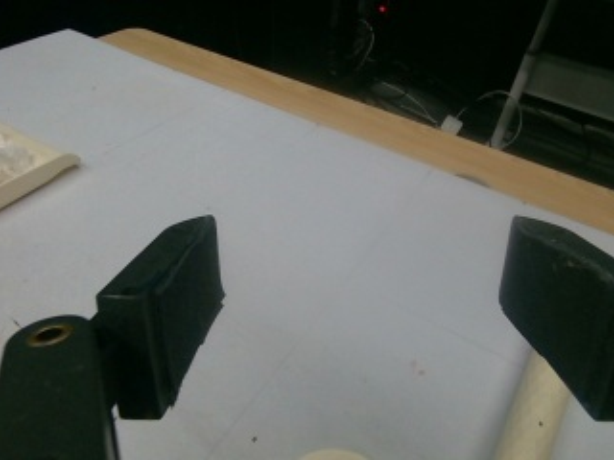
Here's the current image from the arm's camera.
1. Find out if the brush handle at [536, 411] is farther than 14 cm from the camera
yes
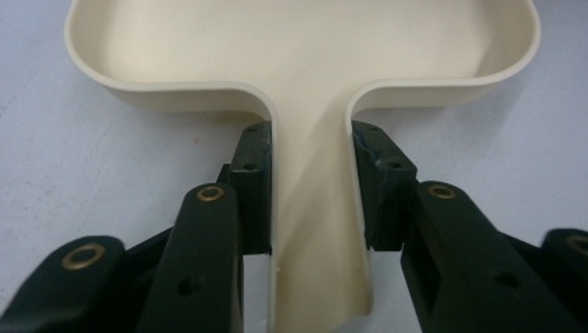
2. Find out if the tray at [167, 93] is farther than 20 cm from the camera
no
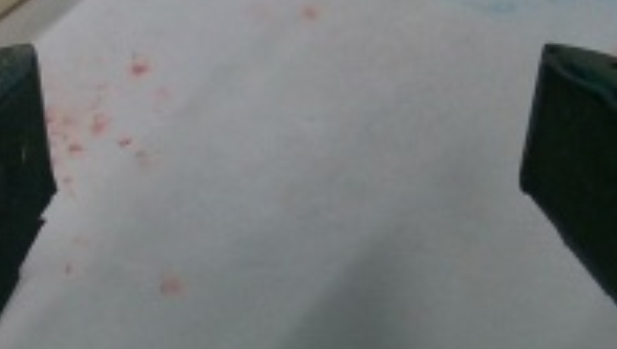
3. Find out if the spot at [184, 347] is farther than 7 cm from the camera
yes
